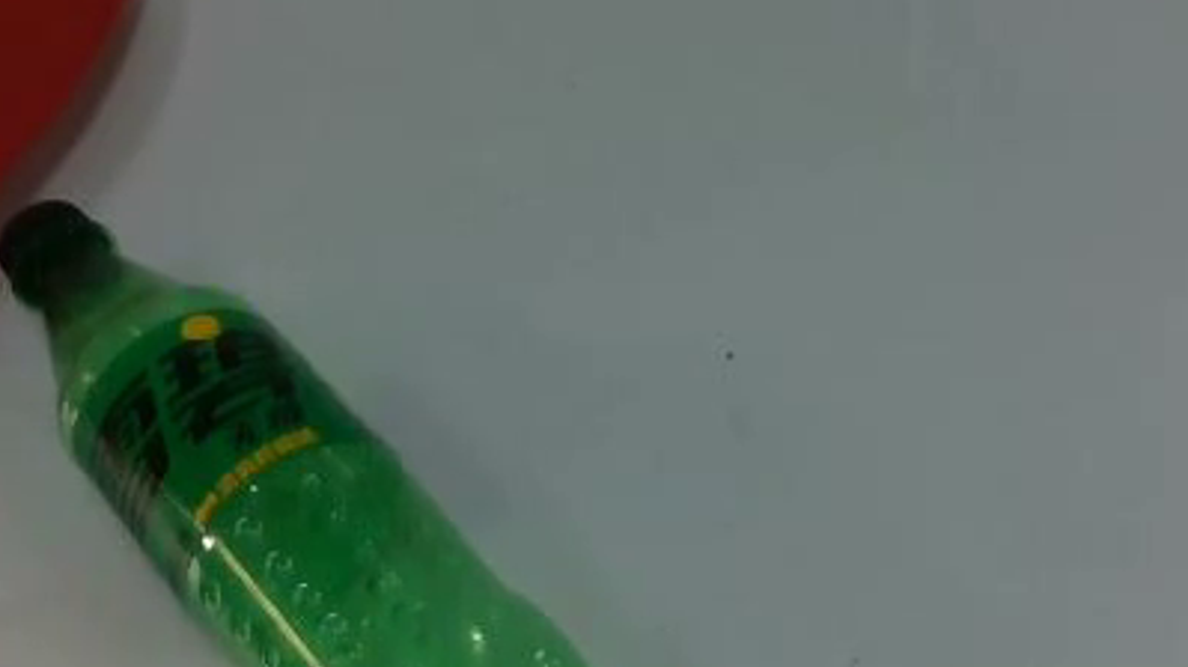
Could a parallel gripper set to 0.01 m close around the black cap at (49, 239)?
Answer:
No.
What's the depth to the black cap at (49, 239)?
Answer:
520 mm.
